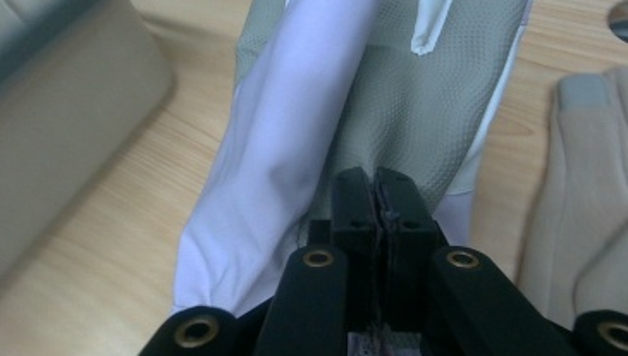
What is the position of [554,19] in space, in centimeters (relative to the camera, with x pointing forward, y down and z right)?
(22.5, -9.8, 14.9)

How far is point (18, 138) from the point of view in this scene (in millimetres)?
183

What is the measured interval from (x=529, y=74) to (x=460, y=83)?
133mm

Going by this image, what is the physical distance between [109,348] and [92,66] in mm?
141

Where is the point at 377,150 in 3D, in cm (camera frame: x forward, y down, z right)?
(11.1, -0.8, 1.9)

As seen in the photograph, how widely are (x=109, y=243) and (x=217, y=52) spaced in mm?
149

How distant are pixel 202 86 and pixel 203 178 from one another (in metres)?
0.08

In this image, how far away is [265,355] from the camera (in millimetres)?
49

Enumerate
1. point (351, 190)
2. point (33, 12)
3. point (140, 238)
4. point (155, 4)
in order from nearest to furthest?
point (351, 190), point (33, 12), point (140, 238), point (155, 4)

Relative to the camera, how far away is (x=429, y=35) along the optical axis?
0.11m

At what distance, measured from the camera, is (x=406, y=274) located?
0.07m

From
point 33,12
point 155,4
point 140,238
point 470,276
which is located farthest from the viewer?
point 155,4

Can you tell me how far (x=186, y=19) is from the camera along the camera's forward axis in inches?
11.97

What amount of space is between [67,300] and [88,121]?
9.5cm

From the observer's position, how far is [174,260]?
0.19m

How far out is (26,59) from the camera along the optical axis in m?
0.17

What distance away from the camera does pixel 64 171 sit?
0.21 metres

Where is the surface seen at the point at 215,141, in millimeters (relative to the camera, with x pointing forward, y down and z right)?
(230, -22, -59)

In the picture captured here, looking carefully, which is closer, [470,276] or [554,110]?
[470,276]

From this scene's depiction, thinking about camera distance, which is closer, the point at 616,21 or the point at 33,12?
the point at 33,12

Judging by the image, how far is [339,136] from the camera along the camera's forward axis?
111 millimetres

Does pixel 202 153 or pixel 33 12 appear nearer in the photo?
pixel 33 12
